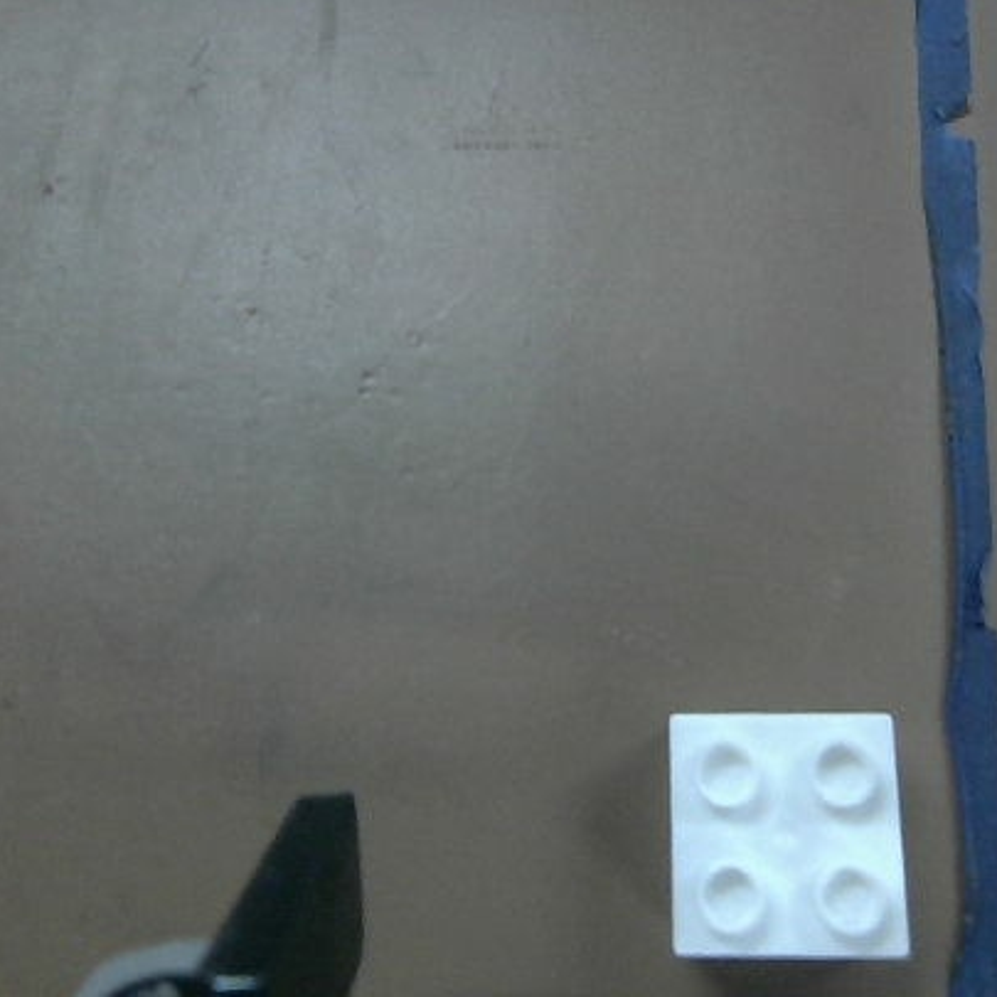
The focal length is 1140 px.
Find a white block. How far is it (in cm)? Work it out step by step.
Pixel: (788, 862)
Edges: (673, 836), (899, 836)
Size in pixels = 899 - 673 = 226 px
Actual size: about 3.1 cm
Depth = focal length * actual size / size in pixels = 1140 * 3.1 / 226 = 15.6 cm
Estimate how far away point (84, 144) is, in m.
0.222
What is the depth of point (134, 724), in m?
0.187
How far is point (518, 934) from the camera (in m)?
0.175
